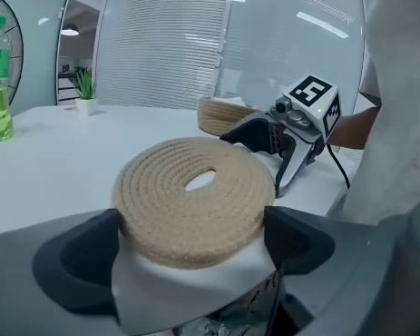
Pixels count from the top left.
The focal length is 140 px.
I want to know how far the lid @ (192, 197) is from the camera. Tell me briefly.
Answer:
The lid @ (192, 197) lies at roughly 0.126 meters from the camera.
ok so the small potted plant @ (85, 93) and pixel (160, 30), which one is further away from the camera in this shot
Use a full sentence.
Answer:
Of the small potted plant @ (85, 93) and pixel (160, 30), the one with the larger depth is pixel (160, 30).
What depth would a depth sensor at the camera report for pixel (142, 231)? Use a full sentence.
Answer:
Seen from the camera, pixel (142, 231) lies at a depth of 0.082 meters.
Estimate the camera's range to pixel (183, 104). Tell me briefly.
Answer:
Looking through the camera, pixel (183, 104) is about 0.888 meters away.
